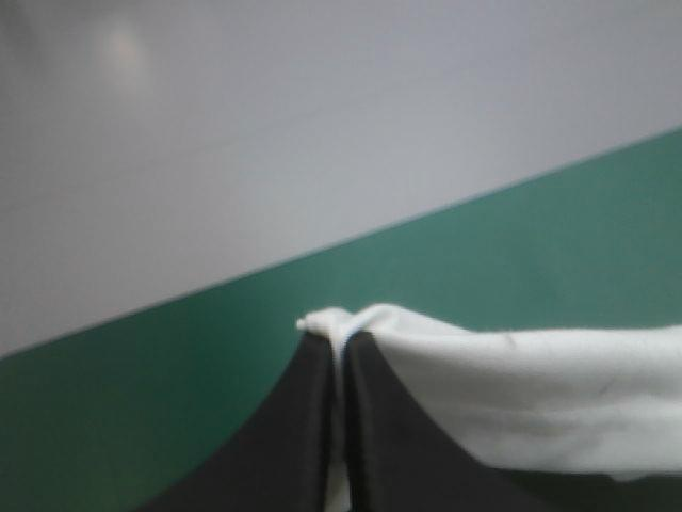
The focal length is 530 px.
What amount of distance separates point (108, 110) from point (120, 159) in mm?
90

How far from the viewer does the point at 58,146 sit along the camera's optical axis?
0.866m

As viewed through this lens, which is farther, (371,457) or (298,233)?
(298,233)

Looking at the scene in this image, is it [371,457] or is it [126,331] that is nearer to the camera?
[371,457]

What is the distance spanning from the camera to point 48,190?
0.851 metres

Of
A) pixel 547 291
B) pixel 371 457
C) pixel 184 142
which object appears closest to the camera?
pixel 371 457

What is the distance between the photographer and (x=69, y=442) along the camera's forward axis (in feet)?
2.070

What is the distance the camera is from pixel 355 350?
0.104 meters

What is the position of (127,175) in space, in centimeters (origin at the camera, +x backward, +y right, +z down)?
(-85.0, -33.6, -8.7)

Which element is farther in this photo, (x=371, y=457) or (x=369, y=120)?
(x=369, y=120)

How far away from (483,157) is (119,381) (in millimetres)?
613

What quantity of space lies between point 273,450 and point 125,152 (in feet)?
2.861

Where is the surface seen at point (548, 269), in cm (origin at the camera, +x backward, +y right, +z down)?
(-69.3, 27.6, 5.2)

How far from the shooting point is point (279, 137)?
0.865 metres

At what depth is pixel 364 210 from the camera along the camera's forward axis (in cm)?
80.0

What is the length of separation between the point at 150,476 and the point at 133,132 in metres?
0.531

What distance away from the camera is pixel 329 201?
812 millimetres

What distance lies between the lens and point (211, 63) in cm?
89.1

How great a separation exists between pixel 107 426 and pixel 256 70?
1.913 ft

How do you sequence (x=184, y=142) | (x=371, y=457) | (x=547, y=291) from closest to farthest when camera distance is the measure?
1. (x=371, y=457)
2. (x=547, y=291)
3. (x=184, y=142)

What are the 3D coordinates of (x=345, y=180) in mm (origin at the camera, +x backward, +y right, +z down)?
(-827, 14, -77)

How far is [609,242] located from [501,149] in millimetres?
217

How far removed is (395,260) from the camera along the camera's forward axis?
0.743 meters
